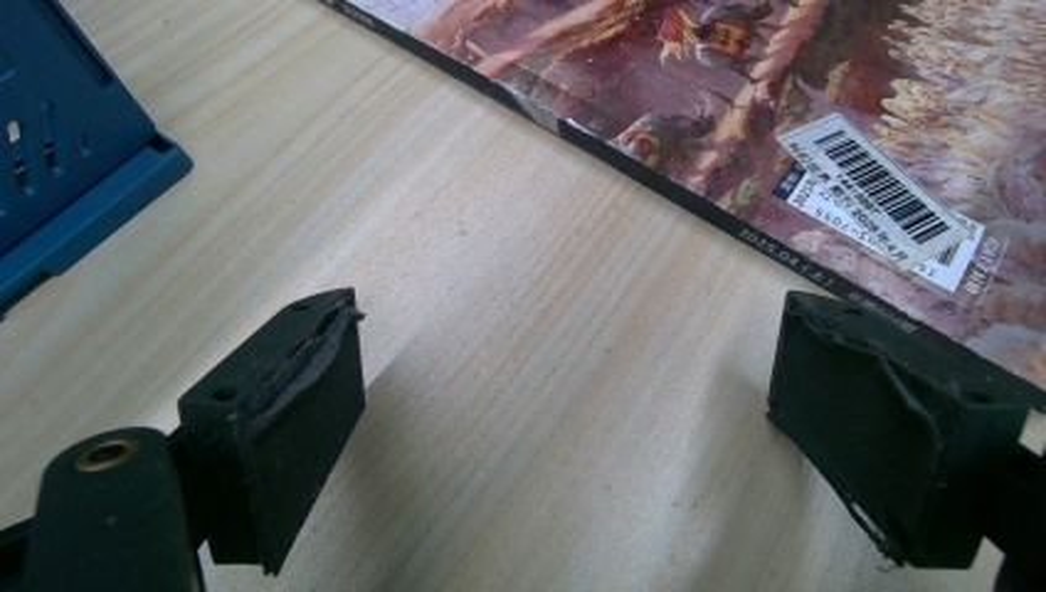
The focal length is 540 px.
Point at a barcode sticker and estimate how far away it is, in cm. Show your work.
Location: (909, 225)
Edge pixels: (797, 129), (937, 253)
Span in the image = √((937 - 797)² + (253 - 129)²) = 187 px
Actual span ≈ 4.0 cm
Distance = focal length × actual span / span in the image = 540 × 4.0 / 187 = 11.6 cm
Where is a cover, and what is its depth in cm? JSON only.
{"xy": [830, 119], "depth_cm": 12.7}
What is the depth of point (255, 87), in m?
0.142
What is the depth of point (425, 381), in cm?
10.4
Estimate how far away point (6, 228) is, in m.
0.108
